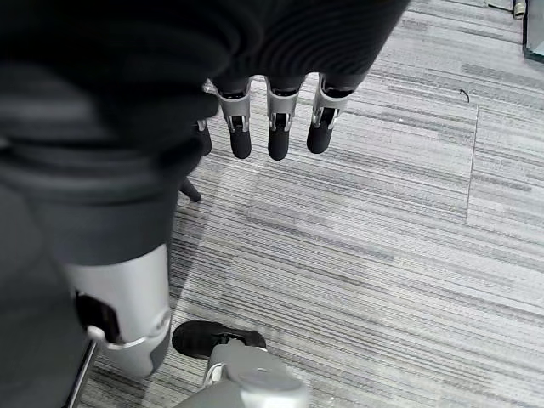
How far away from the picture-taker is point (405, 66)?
2.143 feet

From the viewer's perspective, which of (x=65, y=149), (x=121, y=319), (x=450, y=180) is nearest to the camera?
(x=65, y=149)

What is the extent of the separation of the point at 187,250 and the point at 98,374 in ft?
0.962

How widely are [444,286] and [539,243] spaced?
221 millimetres

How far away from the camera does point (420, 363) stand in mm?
498

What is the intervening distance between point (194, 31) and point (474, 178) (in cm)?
71.2

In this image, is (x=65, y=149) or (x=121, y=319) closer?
(x=65, y=149)

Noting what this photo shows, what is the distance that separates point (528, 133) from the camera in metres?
0.593

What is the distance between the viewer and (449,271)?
53.3 cm

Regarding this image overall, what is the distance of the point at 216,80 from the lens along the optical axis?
13.0 centimetres

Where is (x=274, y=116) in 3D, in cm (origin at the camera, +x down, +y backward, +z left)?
(-6.5, -17.4, -1.1)

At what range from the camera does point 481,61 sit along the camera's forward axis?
643mm

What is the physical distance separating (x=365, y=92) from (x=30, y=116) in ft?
2.378

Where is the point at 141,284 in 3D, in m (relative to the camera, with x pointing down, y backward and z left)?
(0.019, -0.074, 0.032)

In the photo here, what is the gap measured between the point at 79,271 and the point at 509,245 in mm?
728

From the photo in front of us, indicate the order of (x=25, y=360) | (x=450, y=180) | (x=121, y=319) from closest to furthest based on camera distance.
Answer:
(x=121, y=319) < (x=25, y=360) < (x=450, y=180)

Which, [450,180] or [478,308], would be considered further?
[450,180]

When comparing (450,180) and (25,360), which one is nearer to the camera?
(25,360)

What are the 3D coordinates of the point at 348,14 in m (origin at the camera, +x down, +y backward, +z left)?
(-0.053, -0.069, -0.023)

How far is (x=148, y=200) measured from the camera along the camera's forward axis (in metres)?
0.061

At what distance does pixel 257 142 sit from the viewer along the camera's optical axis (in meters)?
0.633

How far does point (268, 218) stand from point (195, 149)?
0.521m

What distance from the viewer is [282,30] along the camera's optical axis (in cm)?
7.1
